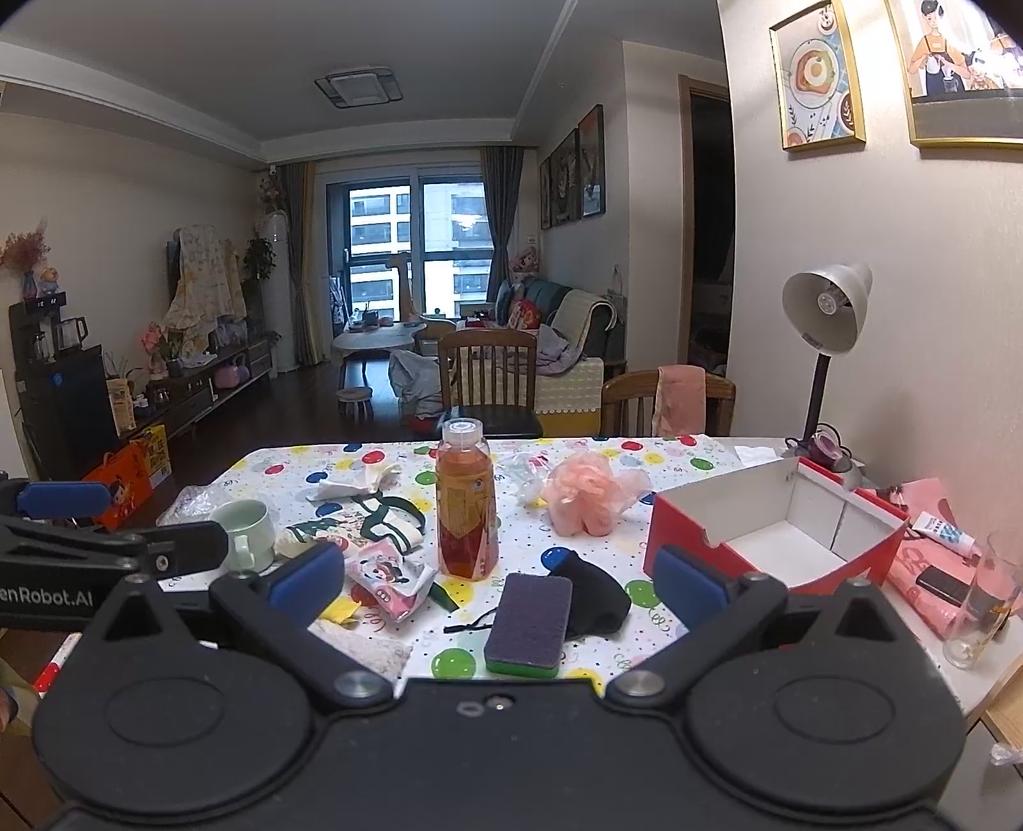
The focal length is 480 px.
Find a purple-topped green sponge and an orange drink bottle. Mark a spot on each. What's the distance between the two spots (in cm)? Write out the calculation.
Purple-topped green sponge: pixel (528, 624), depth ~ 41.9 cm
Orange drink bottle: pixel (467, 505), depth ~ 50.3 cm
Gap in the image plane ~ 11.8 cm
Depth gap = 50.3 - 41.9 = 8.4 cm
Total distance = sqrt(gap in the image plane**2 + depth gap**2) = sqrt(11.8**2 + 8.4**2) = 14.5 cm
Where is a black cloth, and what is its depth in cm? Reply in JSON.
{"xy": [595, 595], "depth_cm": 47.0}
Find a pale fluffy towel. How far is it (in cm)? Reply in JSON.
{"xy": [371, 646], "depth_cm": 41.8}
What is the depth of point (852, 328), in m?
0.528
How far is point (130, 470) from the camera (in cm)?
196.0
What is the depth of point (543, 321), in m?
3.210
